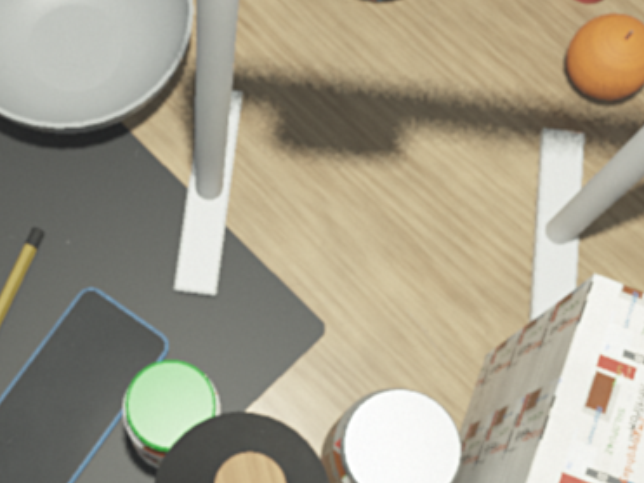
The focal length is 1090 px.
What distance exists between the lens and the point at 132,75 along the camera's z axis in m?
0.83

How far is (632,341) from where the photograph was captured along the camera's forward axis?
589 millimetres

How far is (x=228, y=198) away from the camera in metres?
0.81

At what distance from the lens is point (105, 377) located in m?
0.76

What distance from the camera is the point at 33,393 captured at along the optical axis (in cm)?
75.2

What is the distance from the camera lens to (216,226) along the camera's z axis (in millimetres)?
799

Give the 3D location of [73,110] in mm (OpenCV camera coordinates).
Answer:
(-187, -100, 816)

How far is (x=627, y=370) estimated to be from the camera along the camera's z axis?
584 mm

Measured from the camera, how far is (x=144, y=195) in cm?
81.3

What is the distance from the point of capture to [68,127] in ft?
2.48

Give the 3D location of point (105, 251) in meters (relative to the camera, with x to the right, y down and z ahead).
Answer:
(-0.160, 0.007, 0.797)

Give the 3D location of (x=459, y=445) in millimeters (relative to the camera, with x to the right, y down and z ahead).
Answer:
(84, 126, 686)
